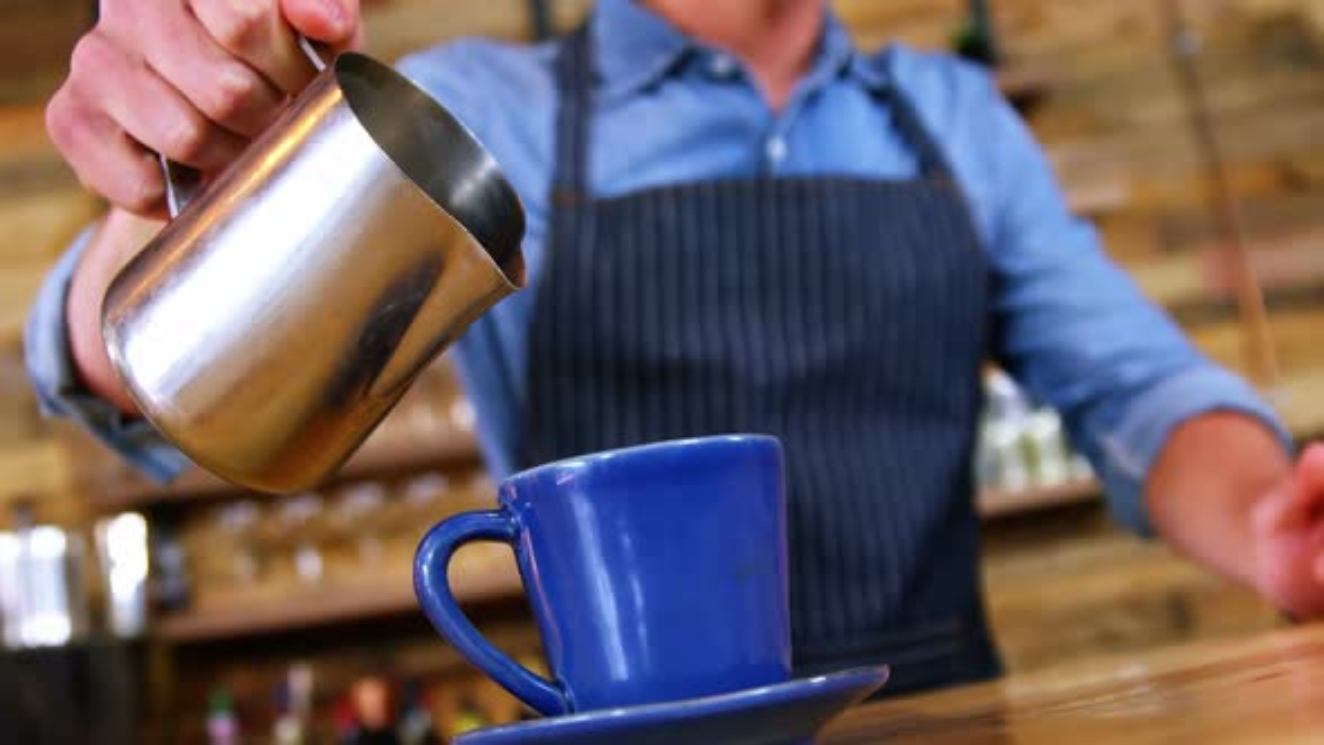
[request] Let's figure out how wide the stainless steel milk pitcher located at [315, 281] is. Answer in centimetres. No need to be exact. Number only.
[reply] 8
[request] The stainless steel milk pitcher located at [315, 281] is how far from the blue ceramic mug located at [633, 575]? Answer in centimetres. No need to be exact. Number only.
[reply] 12
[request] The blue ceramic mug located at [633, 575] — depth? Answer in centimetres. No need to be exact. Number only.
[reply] 66
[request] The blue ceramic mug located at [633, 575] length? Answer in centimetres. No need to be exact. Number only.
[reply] 9
